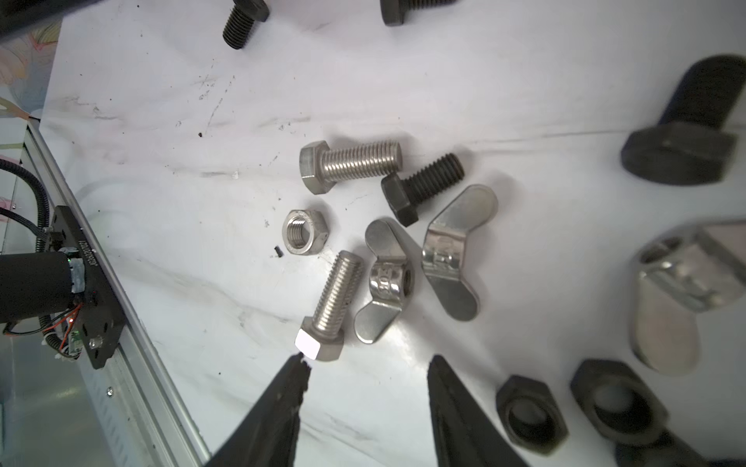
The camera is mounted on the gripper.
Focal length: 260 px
The silver hex nut located at (303, 237) is fixed in place; which horizontal direction should the short black screw located at (424, 184) be shifted to reach it? Return JSON.
Answer: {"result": "left"}
Is the silver screw located at (328, 308) aligned with the gripper's forward direction to within 40 mm? Return JSON.
Answer: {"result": true}
If the gripper were moved 80 mm forward, would its fingertips pass beyond the short black screw located at (424, 184)? Return JSON.
Answer: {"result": true}
As the frame is displayed, does the silver screw located at (328, 308) sit down or up from the short black screw located at (424, 184)? Return JSON.
Answer: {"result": "down"}
Up or down in the image: which way must the silver screw located at (328, 308) move to reach the silver hex nut located at (303, 237)? Return JSON.
Answer: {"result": "up"}
